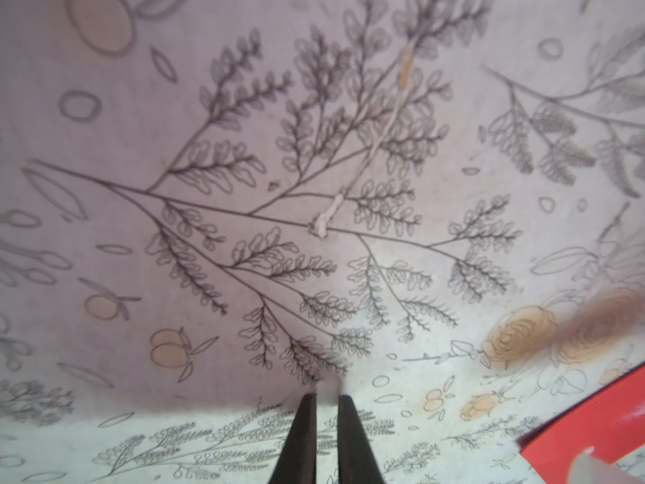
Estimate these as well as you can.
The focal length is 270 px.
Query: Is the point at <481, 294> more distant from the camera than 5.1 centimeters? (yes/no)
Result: Yes
